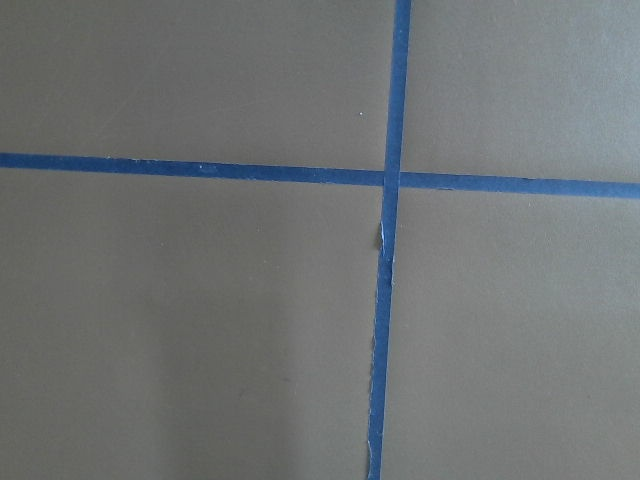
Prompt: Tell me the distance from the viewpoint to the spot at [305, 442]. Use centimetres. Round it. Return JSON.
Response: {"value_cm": 32}

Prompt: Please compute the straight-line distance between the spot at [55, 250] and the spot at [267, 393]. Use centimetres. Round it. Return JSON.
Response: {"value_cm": 18}

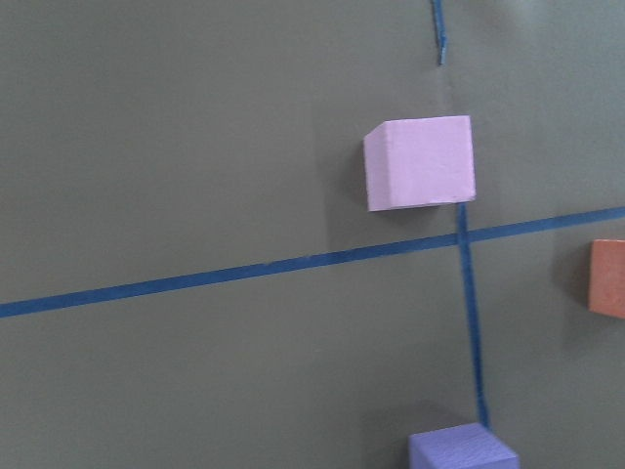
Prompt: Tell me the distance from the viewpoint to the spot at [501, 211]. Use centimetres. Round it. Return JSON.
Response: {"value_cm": 39}

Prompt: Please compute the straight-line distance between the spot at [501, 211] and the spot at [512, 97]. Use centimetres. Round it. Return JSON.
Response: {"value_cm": 10}

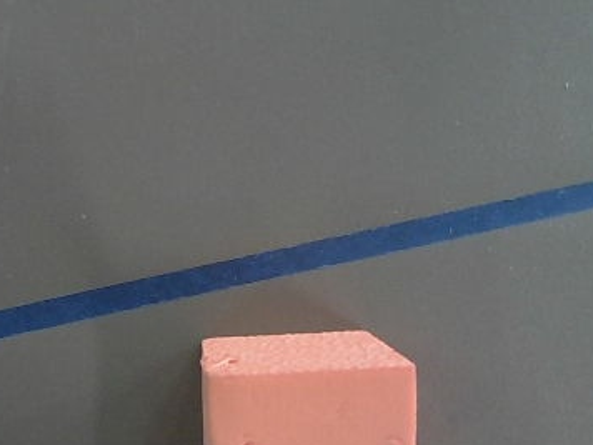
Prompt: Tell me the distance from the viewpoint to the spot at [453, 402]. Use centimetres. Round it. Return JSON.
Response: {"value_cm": 29}

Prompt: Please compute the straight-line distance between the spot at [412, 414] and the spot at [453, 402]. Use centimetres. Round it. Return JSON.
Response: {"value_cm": 8}

